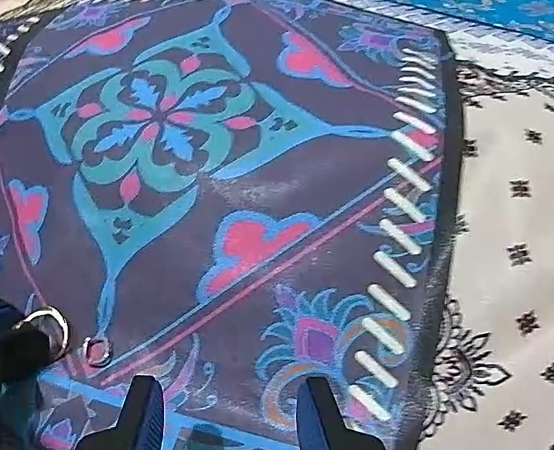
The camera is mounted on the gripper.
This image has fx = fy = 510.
[request] Which is closer to the camera if you compare the surface at [227, 304] and the surface at [368, 19]?
[reply] surface at [227, 304]
[request] The surface at [490, 353] — depth? (in millimetres) Number only.
[reply] 135
[request] In this picture, how far from the camera is the surface at [414, 27]? (in millimetres) Number only.
[reply] 248
[request] Find the real distance, not the image one, between the surface at [368, 19] and the surface at [518, 189]. (in millimetres) Number only.
[reply] 128
[request] how far the surface at [490, 353] from the surface at [199, 338]
(in millimetres) Number only.
[reply] 88
[request] Estimate the camera's range to the surface at [518, 189]. (in millimetres) Number only.
[reply] 149
